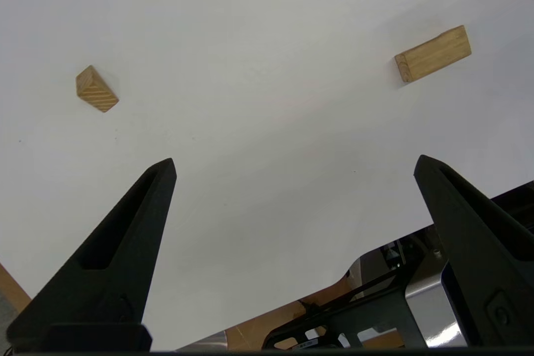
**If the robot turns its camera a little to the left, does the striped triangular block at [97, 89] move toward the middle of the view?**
yes

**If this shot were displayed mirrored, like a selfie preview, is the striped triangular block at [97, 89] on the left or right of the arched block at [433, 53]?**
right

